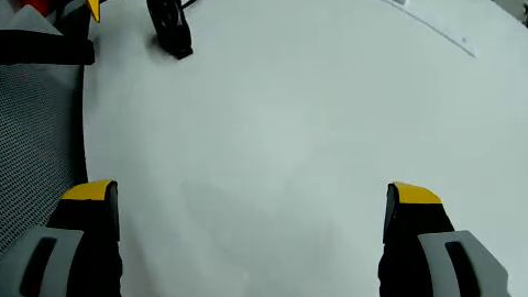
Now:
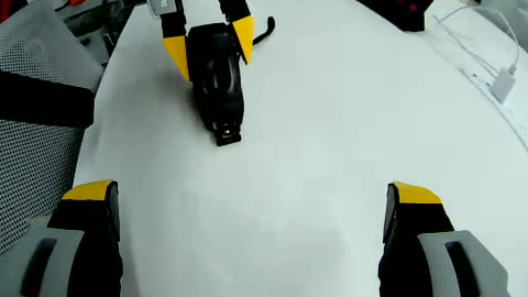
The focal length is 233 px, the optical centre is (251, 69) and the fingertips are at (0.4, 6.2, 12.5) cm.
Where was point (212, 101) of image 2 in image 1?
[169, 32]
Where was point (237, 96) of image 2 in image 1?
[184, 26]
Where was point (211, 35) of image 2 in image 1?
out of view
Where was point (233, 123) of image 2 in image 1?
[185, 43]
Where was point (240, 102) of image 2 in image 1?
[187, 29]
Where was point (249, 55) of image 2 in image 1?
[185, 11]
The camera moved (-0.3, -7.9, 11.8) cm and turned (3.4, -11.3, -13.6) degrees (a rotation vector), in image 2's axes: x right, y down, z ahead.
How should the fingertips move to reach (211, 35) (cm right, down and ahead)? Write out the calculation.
Same point in image 1: out of view, so can't triangulate
Depth by eye: about 19.7 cm
Right of the camera = (x - centre x) * depth / focal length = (211 - 251) * 19.7 / 233 = -3.4 cm
Down from the camera = (y - centre y) * depth / focal length = (35 - 69) * 19.7 / 233 = -2.9 cm
Offset = (right, down, depth) - fingertips = (-3.4, -2.9, 19.7) - (0.4, 6.2, 12.5) = (-3.8, -9.1, 7.2) cm
Between the fingers? no
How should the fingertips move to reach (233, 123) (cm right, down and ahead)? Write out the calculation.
Same point in image 1: (185, 43)
Lens distortion: small
With the camera's turn undone = (185, 43) rotated by (-3.4, 11.3, 13.6) degrees = (238, 49)
Parallax in y = 49 - 123 = -74 px
Pixels from centre = 49 - 69 = -20 px
Depth = (focal length * move down - pixels from centre * move ahead) / parallax = (233 * (-7.9) - (-20) * 11.8) / (-74) = (-1840.7 - (-236)) / (-74) = -1604.7 / (-74) = 21.7 cm
Right of the camera = (x - centre x) * depth / focal length = (233 - 251) * 21.7 / 233 = -1.7 cm
Down from the camera = (y - centre y) * depth / focal length = (123 - 69) * 21.7 / 233 = 5.0 cm
Offset = (right, down, depth) - fingertips = (-1.7, 5.0, 21.7) - (0.4, 6.2, 12.5) = (-2.1, -1.2, 9.2) cm
Between the fingers? no
